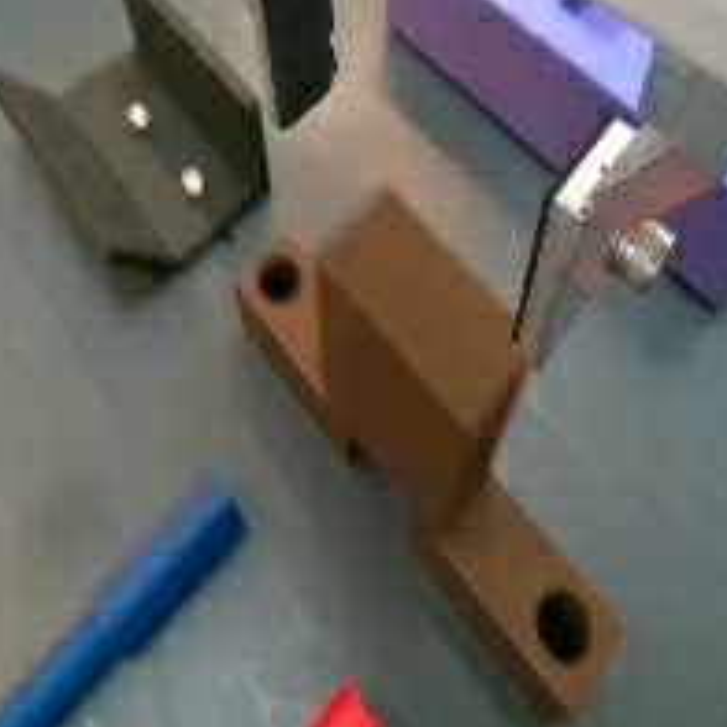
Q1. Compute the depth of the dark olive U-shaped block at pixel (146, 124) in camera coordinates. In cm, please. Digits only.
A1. 31.1

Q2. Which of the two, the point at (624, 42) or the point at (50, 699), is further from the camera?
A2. point at (624, 42)

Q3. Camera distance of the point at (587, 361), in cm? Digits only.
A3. 27.1

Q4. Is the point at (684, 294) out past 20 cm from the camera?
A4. Yes.

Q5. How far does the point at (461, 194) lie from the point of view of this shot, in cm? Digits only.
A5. 30.8

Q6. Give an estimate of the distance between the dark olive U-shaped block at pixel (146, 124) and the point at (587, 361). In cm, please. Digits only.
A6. 24.7

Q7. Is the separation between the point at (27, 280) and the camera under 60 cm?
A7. Yes.

